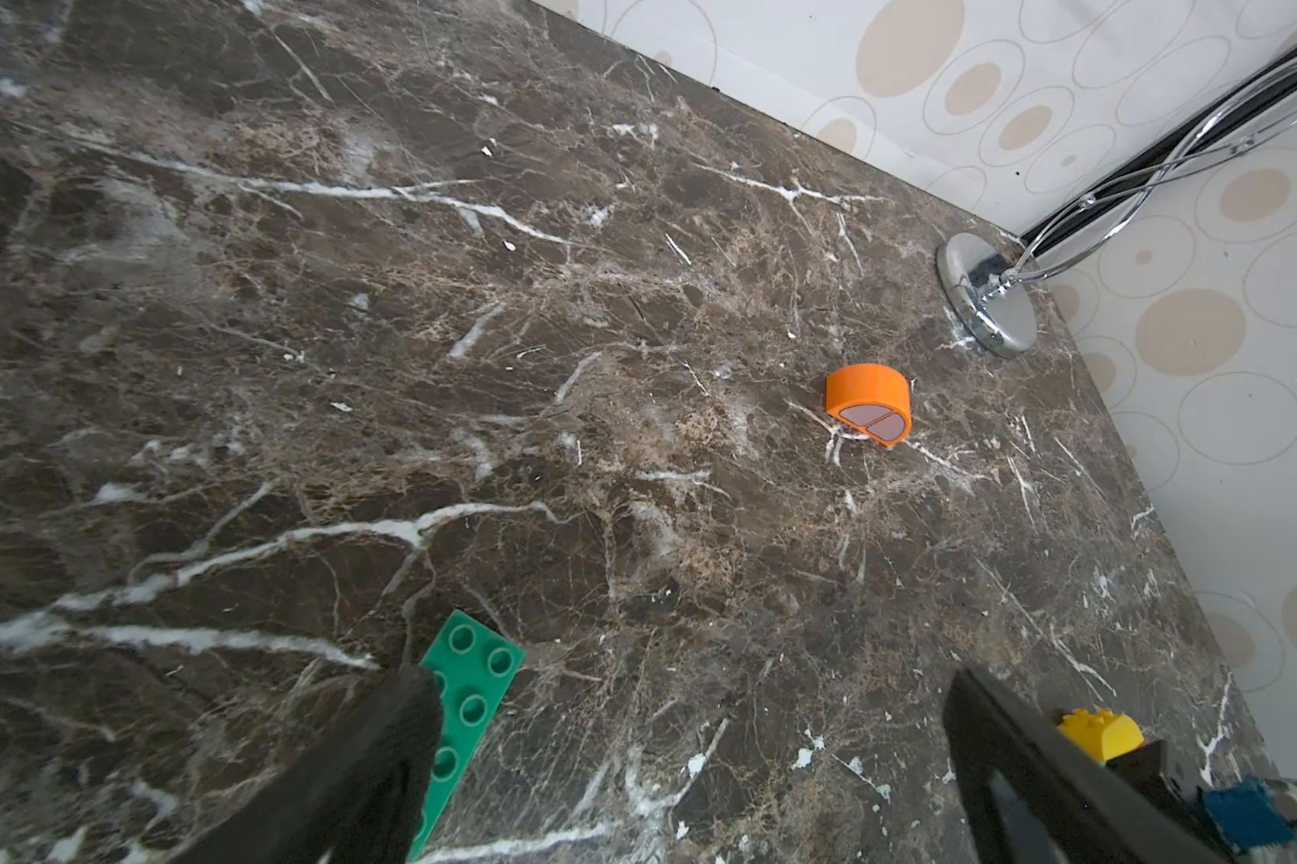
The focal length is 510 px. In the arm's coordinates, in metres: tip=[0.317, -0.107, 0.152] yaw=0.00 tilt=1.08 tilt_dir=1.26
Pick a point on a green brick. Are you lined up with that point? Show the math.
Green brick: pixel (475, 662)
Going straight down, the gripper lands at: (509, 710)
Error right in the picture ≈ -0.019 m
Error up in the picture ≈ 0.014 m
Picture right, in the arm's axes = (cos(yaw), sin(yaw)) = (cos(0.00), sin(0.00)) = (1.000, 0.000)
Picture up, in the arm's axes = (-sin(yaw), cos(yaw)) = (0.000, 1.000)
Move = error right × picture right + error up × picture up = -0.019 × (1.000, 0.000) + 0.014 × (0.000, 1.000) = (-0.019, 0.014) m
New position = tip + move = (0.317, -0.107) + (-0.019, 0.014) = (0.298, -0.093) m
Distance to move = √((-0.019)² + 0.014²) = 0.024 m
Lined up (within 0.02 m)? 0.024 ≥ 0.02, so no
